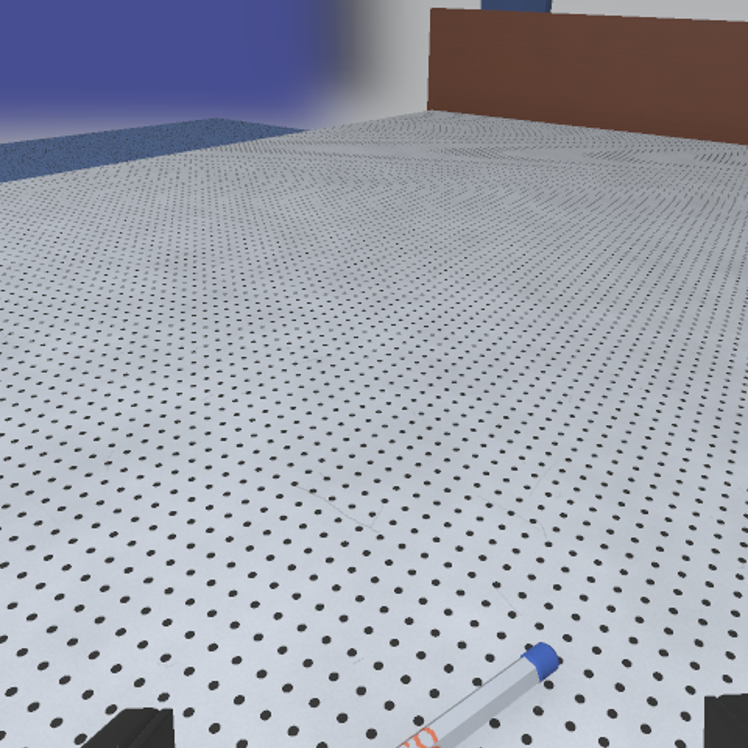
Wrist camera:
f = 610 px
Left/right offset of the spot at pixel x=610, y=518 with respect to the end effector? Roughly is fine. 7 centimetres right
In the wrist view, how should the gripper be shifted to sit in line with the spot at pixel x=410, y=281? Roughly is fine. 2 centimetres left, 14 centimetres up
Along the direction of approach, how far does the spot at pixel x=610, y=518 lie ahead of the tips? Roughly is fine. 11 centimetres
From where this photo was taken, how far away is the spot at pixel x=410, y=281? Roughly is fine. 43 centimetres
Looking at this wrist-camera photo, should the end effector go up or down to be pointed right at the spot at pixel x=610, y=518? up
